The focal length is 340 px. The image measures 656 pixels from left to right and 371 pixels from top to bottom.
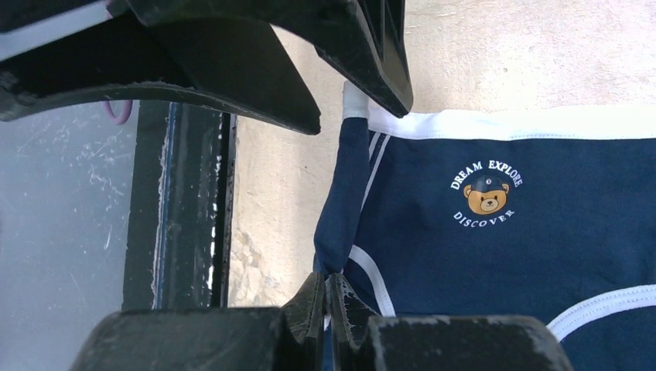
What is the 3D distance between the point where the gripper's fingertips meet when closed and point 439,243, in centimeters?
7.3

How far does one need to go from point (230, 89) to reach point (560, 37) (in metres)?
0.17

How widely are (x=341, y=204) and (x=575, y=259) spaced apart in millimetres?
115

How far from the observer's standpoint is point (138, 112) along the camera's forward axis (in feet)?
1.07

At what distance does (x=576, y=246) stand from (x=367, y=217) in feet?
0.35

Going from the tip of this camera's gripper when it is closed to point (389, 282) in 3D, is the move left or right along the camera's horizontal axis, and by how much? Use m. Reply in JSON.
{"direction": "right", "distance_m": 0.035}

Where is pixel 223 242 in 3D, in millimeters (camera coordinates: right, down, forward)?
(-90, 42, 272)

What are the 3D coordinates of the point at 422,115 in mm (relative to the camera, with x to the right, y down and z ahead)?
(53, -45, 202)

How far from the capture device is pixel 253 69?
5.28 inches

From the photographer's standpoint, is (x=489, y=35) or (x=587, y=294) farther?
(x=489, y=35)

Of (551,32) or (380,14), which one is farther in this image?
(551,32)

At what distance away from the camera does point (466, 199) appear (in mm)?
184

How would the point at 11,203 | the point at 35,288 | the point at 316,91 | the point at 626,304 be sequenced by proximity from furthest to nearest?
1. the point at 11,203
2. the point at 35,288
3. the point at 316,91
4. the point at 626,304

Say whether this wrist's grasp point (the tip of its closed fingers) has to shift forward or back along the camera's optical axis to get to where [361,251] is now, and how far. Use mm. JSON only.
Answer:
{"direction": "forward", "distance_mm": 58}

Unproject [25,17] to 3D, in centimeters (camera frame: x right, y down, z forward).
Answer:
(-6.4, -3.6, 6.9)

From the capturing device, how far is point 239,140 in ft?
0.89

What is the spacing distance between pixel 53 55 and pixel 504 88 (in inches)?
7.60

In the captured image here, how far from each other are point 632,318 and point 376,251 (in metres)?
0.12

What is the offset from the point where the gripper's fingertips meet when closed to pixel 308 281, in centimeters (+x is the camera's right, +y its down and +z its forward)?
(-0.7, -0.4, -3.1)

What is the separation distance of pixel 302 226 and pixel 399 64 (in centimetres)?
13.9

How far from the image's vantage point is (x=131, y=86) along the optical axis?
9.5cm

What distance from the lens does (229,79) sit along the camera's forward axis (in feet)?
0.40

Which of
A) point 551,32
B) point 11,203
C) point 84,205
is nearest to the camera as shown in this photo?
point 551,32

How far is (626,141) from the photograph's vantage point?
15.3 centimetres

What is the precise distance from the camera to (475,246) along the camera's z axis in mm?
177

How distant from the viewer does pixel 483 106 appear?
187mm
